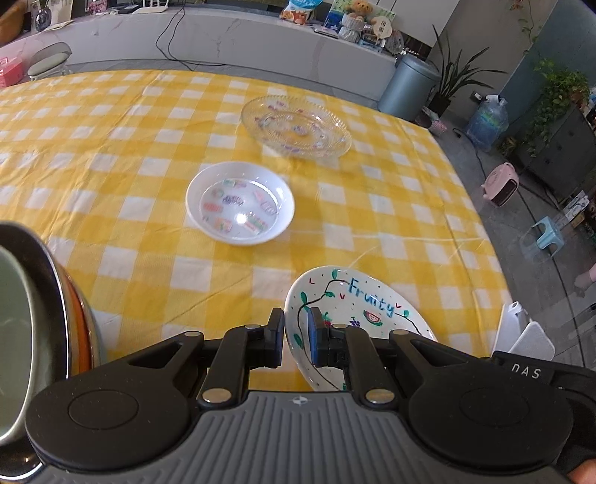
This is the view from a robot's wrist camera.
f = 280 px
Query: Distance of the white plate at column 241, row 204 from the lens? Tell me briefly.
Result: Looks like 24.7 cm.
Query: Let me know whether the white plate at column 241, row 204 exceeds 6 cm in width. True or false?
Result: true
